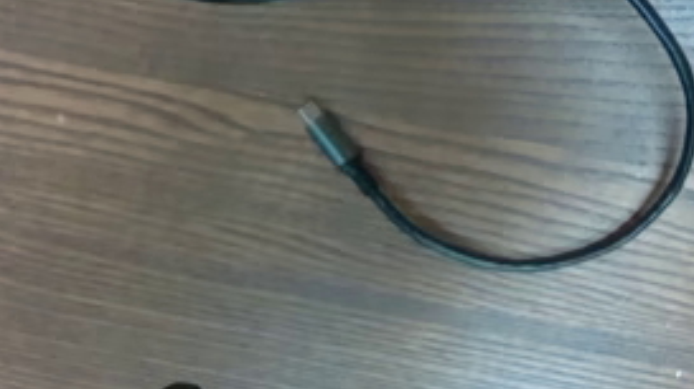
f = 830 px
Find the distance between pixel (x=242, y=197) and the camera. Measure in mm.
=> 350 millimeters.
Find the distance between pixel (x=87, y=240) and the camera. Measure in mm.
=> 368 millimeters.
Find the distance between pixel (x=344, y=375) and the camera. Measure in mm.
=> 362 millimeters.
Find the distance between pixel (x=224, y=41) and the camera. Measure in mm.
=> 335 millimeters.
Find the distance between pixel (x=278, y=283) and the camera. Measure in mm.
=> 356 millimeters.
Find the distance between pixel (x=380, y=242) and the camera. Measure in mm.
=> 343 millimeters.
